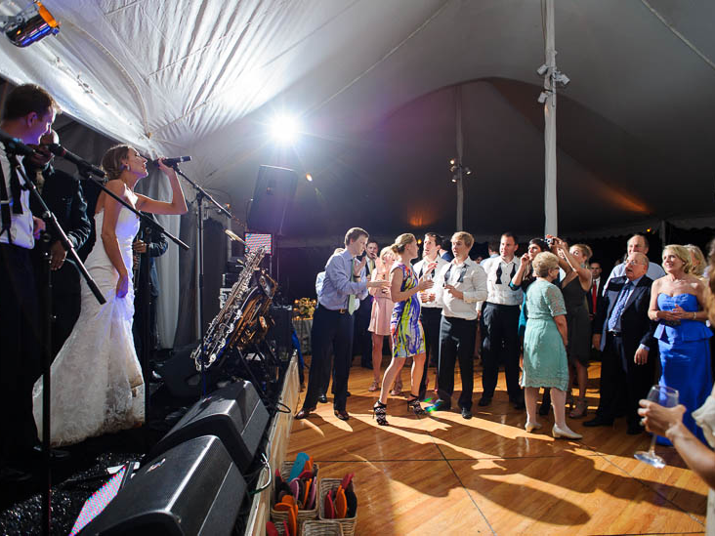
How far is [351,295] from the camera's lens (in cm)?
343

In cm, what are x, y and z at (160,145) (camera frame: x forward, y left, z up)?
(369, 186, 115)

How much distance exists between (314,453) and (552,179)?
3.77 metres

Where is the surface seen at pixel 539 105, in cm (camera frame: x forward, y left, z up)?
(758, -352, 314)

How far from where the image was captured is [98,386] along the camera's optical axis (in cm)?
194

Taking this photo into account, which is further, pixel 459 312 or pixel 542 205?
pixel 542 205

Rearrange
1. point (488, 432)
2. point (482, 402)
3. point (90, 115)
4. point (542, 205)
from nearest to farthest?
point (90, 115) → point (488, 432) → point (482, 402) → point (542, 205)

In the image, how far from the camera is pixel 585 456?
2.74m

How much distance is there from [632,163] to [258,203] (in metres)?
7.08

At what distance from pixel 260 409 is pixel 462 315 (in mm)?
2128

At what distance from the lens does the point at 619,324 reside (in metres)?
3.37

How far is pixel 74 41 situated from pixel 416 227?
31.7 feet

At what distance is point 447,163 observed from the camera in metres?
9.60

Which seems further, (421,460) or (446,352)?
(446,352)

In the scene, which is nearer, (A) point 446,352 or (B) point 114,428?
(B) point 114,428

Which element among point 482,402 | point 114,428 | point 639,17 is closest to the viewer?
point 114,428

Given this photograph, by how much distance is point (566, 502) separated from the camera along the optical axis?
2146mm

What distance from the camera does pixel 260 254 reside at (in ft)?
11.6

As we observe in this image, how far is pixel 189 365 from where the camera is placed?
3.03 metres

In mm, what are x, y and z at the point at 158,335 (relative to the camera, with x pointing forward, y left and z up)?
(4806, 2440, -827)

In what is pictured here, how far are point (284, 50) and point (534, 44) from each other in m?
4.44

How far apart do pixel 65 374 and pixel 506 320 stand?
354 cm

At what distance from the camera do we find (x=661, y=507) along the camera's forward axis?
2.11 meters
